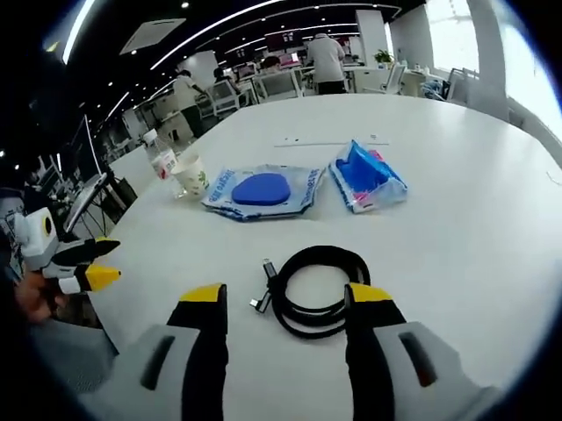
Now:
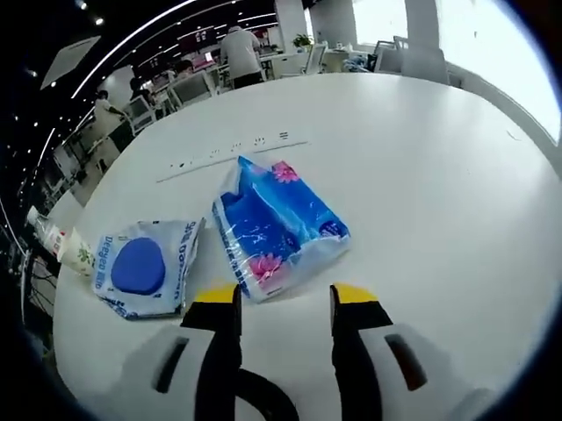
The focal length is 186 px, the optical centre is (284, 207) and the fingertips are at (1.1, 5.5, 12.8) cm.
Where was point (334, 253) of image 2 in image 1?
[400, 196]
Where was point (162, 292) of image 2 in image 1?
[288, 202]
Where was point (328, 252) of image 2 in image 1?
[397, 193]
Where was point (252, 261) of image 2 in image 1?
[354, 192]
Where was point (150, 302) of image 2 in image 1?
[274, 208]
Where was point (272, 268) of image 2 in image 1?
[366, 197]
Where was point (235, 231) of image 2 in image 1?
[345, 177]
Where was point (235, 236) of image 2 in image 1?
[345, 179]
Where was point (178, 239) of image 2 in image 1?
[304, 177]
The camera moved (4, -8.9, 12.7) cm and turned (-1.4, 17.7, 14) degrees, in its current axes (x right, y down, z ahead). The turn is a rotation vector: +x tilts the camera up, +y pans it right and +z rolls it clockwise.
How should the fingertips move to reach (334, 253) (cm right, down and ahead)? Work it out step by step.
Match in image 1: (400, 196)
Lens distortion: too large to triangulate
Depth ≈ 14.2 cm
Right of the camera ≈ 4.0 cm
Down from the camera ≈ 3.6 cm
Offset = (right, down, depth) - fingertips = (4.0, 3.6, 14.2) - (1.1, 5.5, 12.8) = (2.9, -1.9, 1.4) cm
Between the fingers? no
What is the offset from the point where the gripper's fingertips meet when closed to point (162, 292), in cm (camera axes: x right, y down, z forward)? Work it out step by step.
Match in image 1: (288, 202)
Lens distortion: too large to triangulate
Depth ≈ 14.3 cm
Right of the camera ≈ -12.2 cm
Down from the camera ≈ 8.6 cm
Offset = (right, down, depth) - fingertips = (-12.2, 8.6, 14.3) - (1.1, 5.5, 12.8) = (-13.3, 3.1, 1.5) cm
Between the fingers? no
